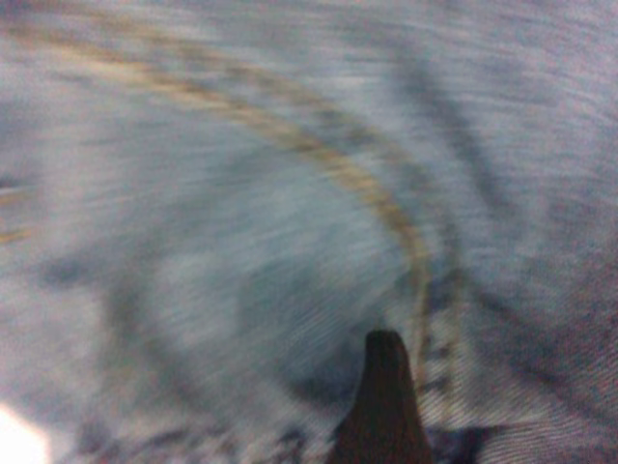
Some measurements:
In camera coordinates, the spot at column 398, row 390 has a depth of one hundred one millimetres.
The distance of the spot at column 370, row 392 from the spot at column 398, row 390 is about five millimetres.
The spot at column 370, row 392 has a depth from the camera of one hundred one millimetres.
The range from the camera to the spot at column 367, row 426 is ninety-one millimetres.
